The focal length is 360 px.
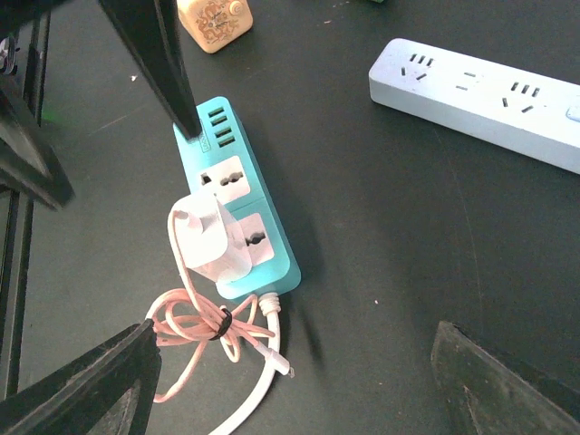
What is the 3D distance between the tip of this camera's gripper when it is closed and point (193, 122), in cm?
9.8

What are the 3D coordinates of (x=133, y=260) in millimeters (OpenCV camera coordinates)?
(-119, 33, 276)

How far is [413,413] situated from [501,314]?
76mm

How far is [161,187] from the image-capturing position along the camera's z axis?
0.975 feet

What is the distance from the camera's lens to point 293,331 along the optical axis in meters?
0.226

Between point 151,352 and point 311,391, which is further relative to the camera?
point 311,391

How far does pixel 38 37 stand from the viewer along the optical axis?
1.420ft

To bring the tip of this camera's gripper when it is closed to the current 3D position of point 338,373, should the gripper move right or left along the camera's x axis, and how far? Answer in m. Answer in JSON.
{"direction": "right", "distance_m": 0.028}

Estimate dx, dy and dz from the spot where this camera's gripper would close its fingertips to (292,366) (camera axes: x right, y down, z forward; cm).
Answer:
(0.1, 5.8, 12.3)

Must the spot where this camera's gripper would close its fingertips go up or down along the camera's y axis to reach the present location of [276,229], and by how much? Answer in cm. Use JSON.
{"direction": "up", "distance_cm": 2.6}

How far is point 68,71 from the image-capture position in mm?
394

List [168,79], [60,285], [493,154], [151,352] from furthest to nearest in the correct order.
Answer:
[60,285] → [493,154] → [168,79] → [151,352]

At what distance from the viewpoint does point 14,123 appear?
156 mm

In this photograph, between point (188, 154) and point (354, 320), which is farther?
point (188, 154)

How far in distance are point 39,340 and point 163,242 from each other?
119 millimetres

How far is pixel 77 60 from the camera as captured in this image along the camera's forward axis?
39.8cm

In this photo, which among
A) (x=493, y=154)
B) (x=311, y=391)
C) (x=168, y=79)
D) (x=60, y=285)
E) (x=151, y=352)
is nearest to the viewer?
(x=151, y=352)

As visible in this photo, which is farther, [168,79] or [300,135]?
[300,135]

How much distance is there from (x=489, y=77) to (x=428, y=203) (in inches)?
3.65

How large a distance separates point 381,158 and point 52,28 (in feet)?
1.462

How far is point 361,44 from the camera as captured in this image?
1.005 feet

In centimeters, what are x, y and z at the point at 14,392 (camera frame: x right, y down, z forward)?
(-19.7, 12.7, 25.5)

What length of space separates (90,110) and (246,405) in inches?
12.58

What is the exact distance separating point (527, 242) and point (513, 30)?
17.6 centimetres

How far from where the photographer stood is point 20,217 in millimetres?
321

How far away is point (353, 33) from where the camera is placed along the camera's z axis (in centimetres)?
31.3

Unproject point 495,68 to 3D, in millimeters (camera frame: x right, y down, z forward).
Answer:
(140, -101, 235)
